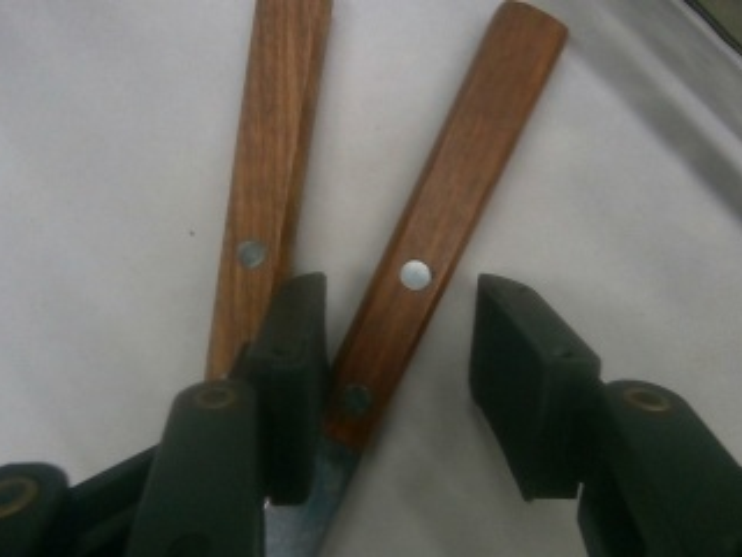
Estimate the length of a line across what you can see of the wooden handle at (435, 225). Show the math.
Actual size: about 1.4 cm
Endpoints: (403, 210), (466, 239)
Size in pixels = sqrt((466 - 403)^2 + (239 - 210)^2) = 69 px
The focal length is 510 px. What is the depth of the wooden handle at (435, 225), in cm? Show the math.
Depth = focal length * actual size / size in pixels = 510 * 1.4 / 69 = 10.3 cm
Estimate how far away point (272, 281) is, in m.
0.10
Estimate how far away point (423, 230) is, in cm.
10.2
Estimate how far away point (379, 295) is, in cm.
10.3
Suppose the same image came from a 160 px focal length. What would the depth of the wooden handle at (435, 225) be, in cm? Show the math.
Depth = focal length * actual size / size in pixels = 160 * 1.4 / 69 = 3.2 cm
